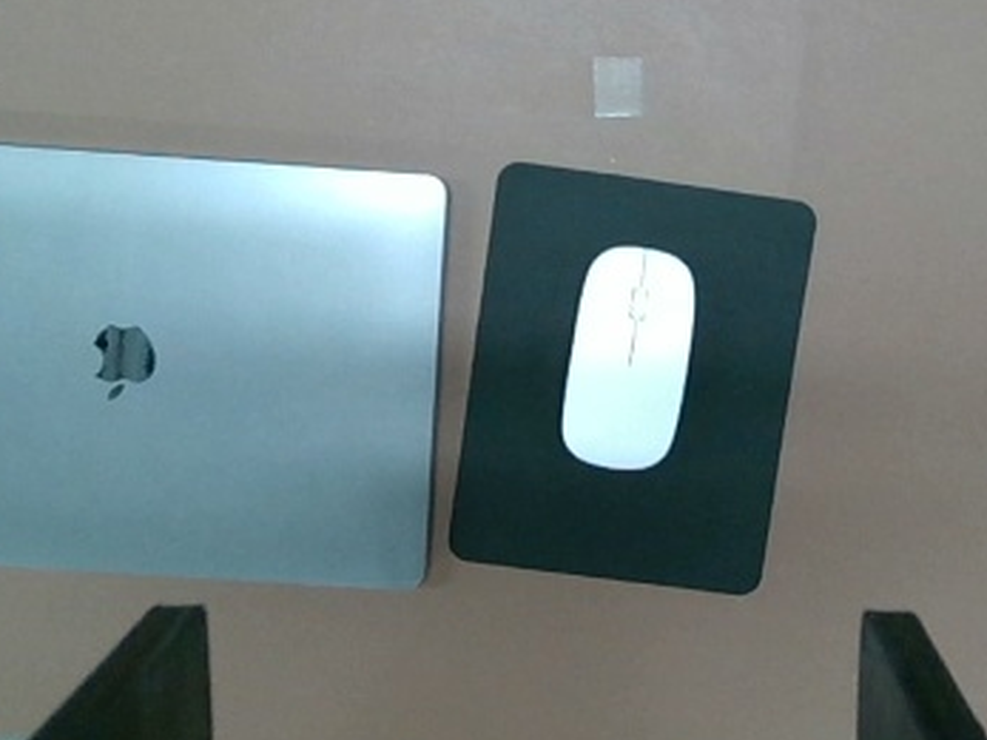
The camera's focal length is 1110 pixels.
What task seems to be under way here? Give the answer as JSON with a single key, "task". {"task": "arranging a laptop, a mouse and a mouse pad on a flat surface"}
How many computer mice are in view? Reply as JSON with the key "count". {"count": 1}
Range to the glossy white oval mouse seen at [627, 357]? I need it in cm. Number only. 56.4
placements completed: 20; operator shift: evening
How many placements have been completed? 20 placements
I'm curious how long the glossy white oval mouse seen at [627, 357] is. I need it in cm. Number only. 11.6
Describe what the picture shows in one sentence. A closed silver laptop lies next to a dark mouse pad with a white mouse on it, on a brownish surface, with two dark gripper fingers at the bottom edge.
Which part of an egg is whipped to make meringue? The egg white
